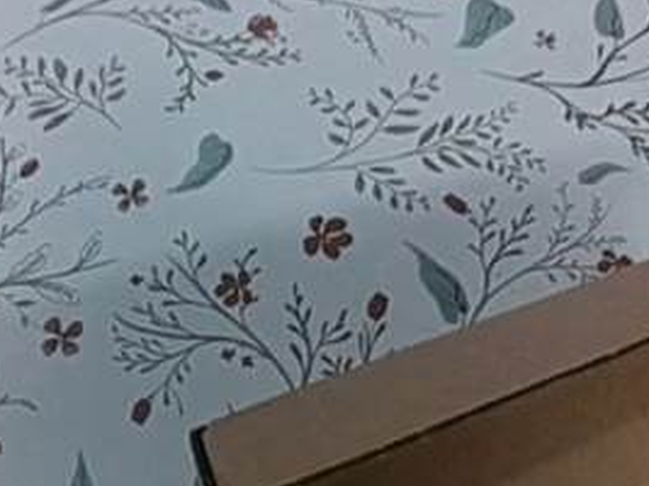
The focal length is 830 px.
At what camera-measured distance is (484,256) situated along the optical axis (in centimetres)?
28.3

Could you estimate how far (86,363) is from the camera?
251 millimetres

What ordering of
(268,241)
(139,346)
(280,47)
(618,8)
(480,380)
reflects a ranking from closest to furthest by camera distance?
(480,380) < (139,346) < (268,241) < (280,47) < (618,8)

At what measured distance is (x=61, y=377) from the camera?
9.76 inches

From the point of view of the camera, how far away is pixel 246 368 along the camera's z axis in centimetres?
25.6

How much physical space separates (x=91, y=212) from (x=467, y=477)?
0.550 ft

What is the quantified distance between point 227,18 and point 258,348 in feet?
0.442

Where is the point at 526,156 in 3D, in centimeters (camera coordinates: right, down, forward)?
(7.5, -3.3, 30.3)

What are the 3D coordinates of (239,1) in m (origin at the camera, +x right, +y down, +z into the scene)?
(-0.033, -0.096, 0.320)

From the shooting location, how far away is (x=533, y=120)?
311mm

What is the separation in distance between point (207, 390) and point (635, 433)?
0.135 metres

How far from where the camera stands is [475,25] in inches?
12.92

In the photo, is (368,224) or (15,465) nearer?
(15,465)

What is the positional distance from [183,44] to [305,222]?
0.088 metres

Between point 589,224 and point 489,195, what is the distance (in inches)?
1.53

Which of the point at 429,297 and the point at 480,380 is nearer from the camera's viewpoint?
the point at 480,380

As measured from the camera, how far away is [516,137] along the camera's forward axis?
1.005 ft

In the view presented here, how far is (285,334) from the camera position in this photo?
0.262 meters

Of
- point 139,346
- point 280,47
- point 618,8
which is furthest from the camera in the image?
point 618,8

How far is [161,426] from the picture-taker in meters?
0.245

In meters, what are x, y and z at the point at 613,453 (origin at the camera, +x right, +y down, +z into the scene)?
(0.061, 0.043, 0.163)

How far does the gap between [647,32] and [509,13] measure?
0.215 ft

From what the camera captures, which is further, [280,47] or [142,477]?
[280,47]
